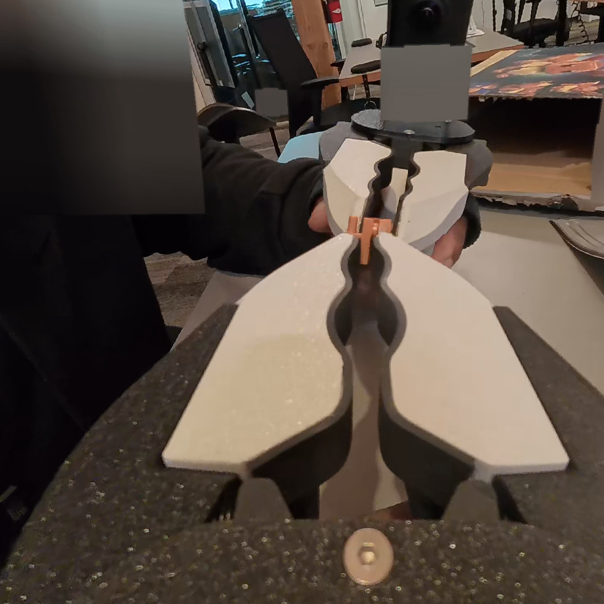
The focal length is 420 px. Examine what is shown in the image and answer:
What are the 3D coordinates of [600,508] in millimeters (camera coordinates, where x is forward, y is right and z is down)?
(55, 42, 29)

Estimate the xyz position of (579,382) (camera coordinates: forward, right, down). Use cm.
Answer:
(7.2, 5.2, 1.5)

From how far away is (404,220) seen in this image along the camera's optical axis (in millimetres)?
154

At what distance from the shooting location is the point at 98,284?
306mm

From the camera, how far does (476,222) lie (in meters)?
0.203

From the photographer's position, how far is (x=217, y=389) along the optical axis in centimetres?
8.0

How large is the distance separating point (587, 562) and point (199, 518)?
4.9 cm

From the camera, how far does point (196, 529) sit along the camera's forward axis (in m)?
0.057

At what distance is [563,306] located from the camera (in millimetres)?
254

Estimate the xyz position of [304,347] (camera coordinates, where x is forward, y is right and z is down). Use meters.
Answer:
(0.086, 0.001, 0.008)

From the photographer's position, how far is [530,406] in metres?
0.069

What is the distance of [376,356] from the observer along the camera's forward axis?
27.1cm

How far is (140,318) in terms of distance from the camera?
0.339 m

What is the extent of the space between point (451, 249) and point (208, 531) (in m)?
0.168
